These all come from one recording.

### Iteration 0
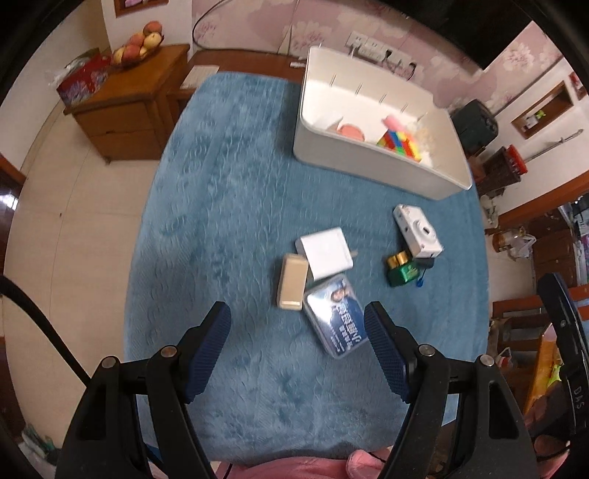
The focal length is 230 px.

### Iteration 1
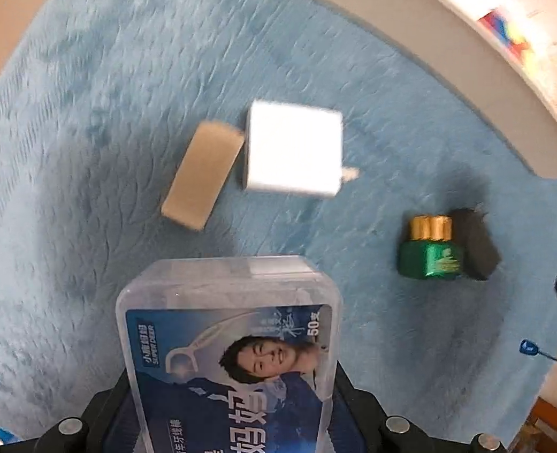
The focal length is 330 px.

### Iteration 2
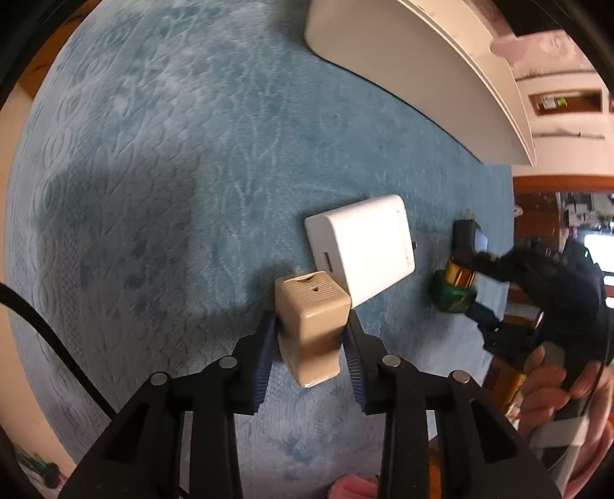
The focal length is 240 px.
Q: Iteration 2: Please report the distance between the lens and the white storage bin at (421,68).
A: roughly 0.110 m
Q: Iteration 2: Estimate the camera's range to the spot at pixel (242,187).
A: roughly 0.114 m
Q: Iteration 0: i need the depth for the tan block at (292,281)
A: roughly 0.237 m
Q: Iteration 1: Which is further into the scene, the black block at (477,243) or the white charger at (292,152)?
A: the black block
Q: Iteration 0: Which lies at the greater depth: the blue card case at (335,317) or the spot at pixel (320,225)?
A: the spot at pixel (320,225)
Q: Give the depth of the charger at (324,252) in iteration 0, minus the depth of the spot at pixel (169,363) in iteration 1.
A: 0.186 m
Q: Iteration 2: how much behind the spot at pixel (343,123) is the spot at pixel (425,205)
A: roughly 0.044 m
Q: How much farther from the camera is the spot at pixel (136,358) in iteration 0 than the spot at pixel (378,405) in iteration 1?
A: 0.123 m
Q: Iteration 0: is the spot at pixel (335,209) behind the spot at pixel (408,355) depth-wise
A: yes
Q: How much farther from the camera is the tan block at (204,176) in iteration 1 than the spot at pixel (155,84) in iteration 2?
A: 0.086 m
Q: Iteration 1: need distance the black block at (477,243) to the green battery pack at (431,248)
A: roughly 0.056 m
